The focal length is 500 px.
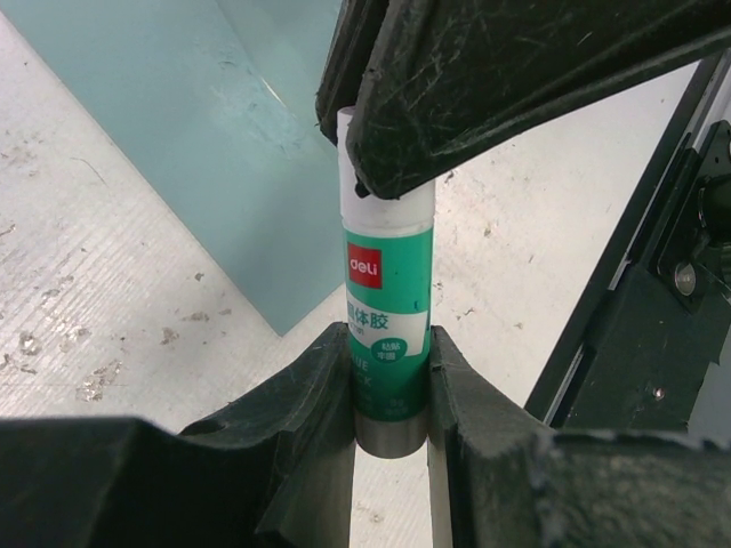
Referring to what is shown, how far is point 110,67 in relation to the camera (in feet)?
0.82

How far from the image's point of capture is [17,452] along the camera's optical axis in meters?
0.03

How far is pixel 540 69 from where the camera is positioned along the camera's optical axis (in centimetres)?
7.8

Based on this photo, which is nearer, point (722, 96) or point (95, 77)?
point (95, 77)

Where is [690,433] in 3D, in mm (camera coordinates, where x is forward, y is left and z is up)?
(411, -288, -142)

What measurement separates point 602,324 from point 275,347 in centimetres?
26.1

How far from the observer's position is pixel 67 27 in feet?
0.80

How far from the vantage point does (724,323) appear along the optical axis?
0.44 metres

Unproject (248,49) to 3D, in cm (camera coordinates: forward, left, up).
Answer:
(27.8, 6.4, 12.3)

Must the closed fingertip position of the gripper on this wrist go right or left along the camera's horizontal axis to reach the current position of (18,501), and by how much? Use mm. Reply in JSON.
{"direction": "left", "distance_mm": 29}

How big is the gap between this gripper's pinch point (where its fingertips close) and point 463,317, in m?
0.18

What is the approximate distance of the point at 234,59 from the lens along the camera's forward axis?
0.28m

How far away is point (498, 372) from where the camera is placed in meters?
0.33

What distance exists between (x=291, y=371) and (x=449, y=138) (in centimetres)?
5.6

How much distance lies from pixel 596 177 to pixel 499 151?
0.332ft

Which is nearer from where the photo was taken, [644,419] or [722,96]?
[644,419]

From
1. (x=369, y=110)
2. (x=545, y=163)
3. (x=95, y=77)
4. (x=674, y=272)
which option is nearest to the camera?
(x=369, y=110)

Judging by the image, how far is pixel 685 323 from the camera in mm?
416

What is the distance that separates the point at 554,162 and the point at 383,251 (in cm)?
31.6

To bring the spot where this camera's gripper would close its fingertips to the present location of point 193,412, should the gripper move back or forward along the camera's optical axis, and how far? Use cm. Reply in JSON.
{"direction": "forward", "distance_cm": 10.4}

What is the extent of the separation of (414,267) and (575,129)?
340 millimetres

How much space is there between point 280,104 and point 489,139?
0.22 meters

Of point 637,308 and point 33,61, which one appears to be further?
point 637,308

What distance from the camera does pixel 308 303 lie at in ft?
0.92

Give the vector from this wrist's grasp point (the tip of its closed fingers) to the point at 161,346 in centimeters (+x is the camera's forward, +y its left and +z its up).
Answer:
(10.1, 10.7, -1.7)

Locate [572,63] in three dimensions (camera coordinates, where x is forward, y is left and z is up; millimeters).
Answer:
(77, -33, 34)

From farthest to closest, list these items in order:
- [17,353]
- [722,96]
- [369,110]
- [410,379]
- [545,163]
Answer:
[722,96], [545,163], [17,353], [410,379], [369,110]
